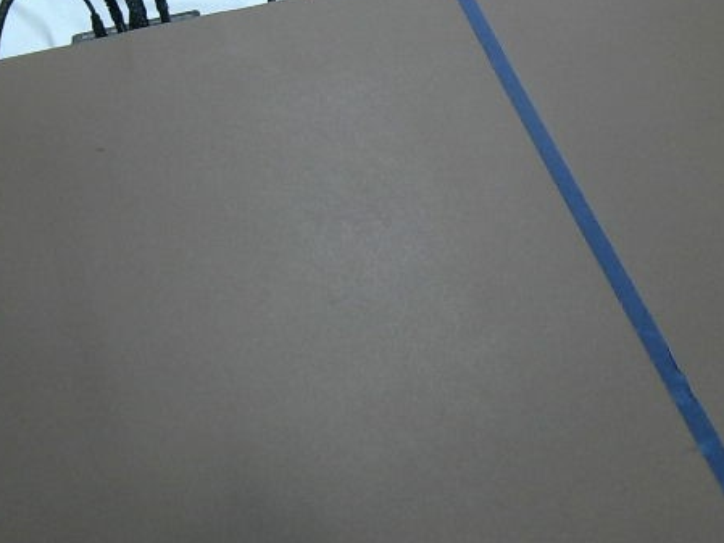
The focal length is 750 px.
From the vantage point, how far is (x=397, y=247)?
1.145ft

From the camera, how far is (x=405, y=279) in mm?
340

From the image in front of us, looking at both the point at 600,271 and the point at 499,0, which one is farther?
the point at 499,0

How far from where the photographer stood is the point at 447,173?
0.371 meters

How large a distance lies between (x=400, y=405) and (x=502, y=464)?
1.84 inches

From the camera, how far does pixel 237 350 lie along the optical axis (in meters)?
0.322

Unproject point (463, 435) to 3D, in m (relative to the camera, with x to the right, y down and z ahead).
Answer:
(0.041, 0.067, 0.303)

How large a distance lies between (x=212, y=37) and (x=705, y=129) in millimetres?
271

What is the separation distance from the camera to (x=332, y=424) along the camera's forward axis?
30.6 centimetres

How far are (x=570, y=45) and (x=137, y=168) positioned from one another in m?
0.245

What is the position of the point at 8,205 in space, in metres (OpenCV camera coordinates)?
(-0.169, -0.032, 0.358)

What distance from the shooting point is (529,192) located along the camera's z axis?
1.197 feet

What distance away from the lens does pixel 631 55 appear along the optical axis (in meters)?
0.412

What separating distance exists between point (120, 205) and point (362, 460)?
0.169m

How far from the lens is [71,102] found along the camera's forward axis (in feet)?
1.285

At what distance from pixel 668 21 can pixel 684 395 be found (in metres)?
0.231

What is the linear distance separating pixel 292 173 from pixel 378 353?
106 millimetres

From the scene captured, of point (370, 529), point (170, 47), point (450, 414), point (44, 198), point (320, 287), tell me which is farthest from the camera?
point (170, 47)

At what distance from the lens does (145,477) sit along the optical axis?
0.965 feet

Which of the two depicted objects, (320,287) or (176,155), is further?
(176,155)

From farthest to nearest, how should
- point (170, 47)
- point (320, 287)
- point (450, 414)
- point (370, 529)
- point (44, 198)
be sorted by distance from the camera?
point (170, 47)
point (44, 198)
point (320, 287)
point (450, 414)
point (370, 529)

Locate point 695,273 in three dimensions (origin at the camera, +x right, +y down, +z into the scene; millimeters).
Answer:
(154, 1, 343)

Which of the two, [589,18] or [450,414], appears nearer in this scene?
[450,414]
